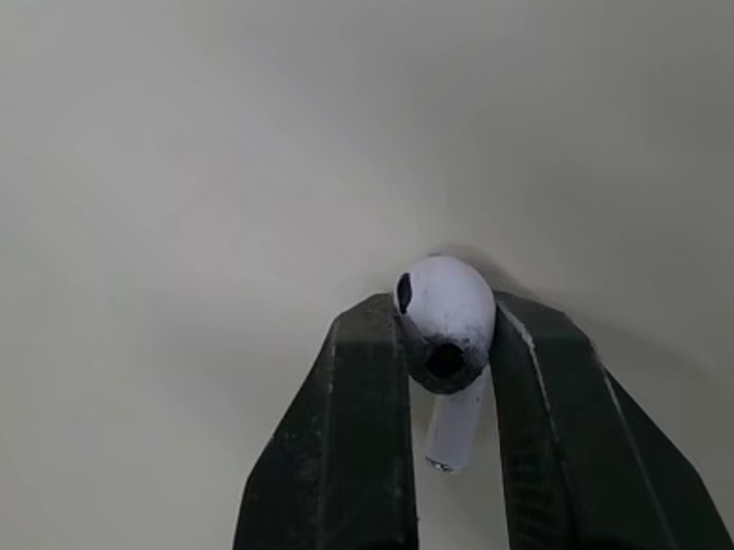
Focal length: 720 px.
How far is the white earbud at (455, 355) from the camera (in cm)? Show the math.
Physical size ~ 2.6 cm
Endpoints: (435, 255), (473, 440)
Size in the image = sqrt((473 - 435)**2 + (440 - 255)**2) = 189 px
Distance = focal length * physical size / size in the image = 720 * 2.6 / 189 = 9.9 cm
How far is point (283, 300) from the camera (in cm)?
11.1
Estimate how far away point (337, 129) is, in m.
0.107
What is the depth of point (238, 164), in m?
0.110
